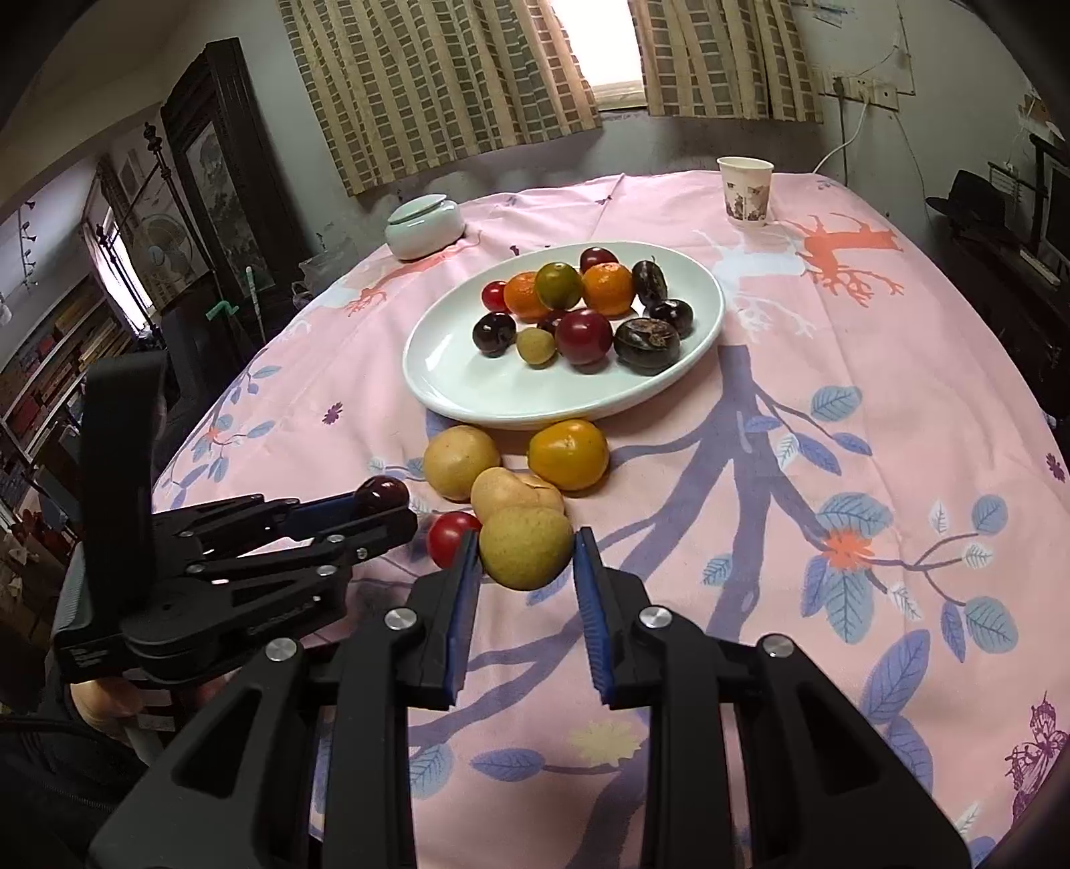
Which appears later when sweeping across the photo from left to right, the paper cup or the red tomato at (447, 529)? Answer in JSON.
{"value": "the paper cup"}
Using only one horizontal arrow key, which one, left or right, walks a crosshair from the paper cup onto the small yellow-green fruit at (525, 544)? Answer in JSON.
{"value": "left"}
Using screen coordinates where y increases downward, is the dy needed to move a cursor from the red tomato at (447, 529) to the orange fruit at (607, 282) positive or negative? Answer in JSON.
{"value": "negative"}
